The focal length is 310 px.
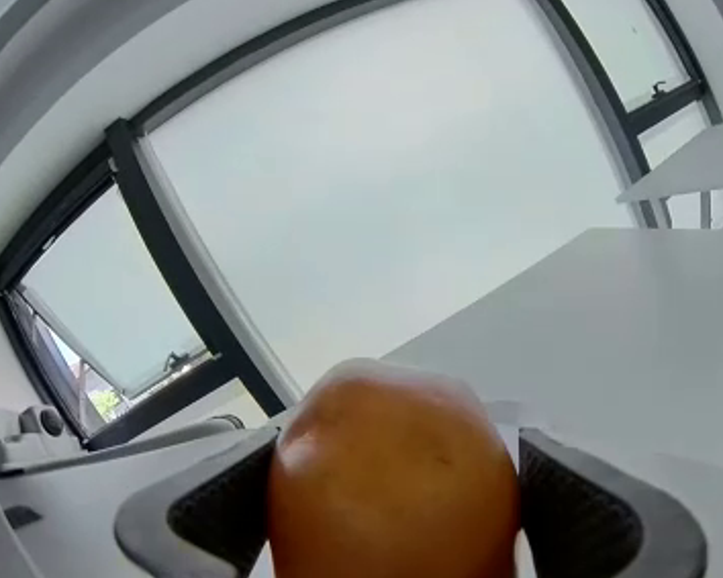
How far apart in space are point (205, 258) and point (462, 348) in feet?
2.726

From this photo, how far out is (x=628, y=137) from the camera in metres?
0.866

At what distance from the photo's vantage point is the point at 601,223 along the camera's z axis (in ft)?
3.374

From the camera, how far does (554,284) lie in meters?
0.502

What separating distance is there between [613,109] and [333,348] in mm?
1396

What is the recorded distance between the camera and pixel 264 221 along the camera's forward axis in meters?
0.974

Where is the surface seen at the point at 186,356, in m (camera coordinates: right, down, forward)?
(-0.737, 0.286, 1.223)

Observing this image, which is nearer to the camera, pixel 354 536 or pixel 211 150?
pixel 354 536

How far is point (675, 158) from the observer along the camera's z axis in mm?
687

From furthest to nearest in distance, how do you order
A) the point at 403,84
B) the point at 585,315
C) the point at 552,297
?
1. the point at 403,84
2. the point at 552,297
3. the point at 585,315

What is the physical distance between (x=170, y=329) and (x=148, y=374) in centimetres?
28.8

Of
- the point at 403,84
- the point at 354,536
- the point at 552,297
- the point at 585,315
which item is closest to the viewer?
the point at 354,536

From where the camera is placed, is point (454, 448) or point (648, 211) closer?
point (454, 448)

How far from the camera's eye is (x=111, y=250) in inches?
40.31

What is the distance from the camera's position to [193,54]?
74.4cm

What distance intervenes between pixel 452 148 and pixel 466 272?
0.439 metres

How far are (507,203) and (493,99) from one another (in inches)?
15.42

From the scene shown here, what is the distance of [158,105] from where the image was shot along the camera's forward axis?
0.840 m

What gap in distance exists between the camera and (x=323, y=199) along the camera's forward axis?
3.192 feet

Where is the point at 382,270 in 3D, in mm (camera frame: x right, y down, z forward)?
(70, -61, 1017)

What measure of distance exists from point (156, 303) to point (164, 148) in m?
0.584

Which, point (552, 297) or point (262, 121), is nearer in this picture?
point (552, 297)

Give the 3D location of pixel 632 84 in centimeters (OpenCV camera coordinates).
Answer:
(120.1, -92.3, 91.6)
